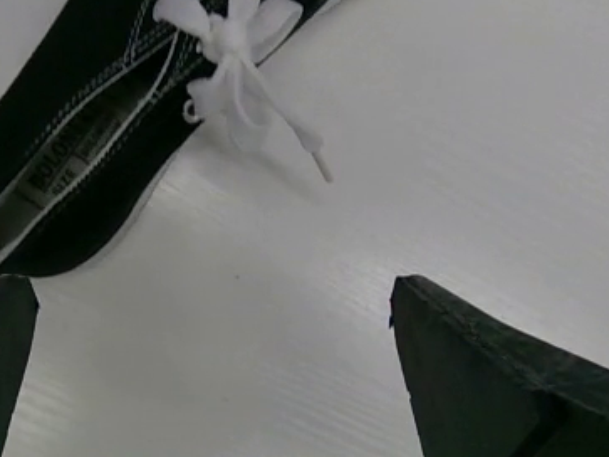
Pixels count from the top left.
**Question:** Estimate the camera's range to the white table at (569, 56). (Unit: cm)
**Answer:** Its depth is about 30.4 cm.

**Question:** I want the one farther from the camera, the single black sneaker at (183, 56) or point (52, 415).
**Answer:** Point (52, 415), by depth.

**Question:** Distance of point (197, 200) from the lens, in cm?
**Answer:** Maybe 26.7 cm.

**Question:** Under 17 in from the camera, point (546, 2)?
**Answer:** Yes

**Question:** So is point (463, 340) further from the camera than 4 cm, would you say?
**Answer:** Yes

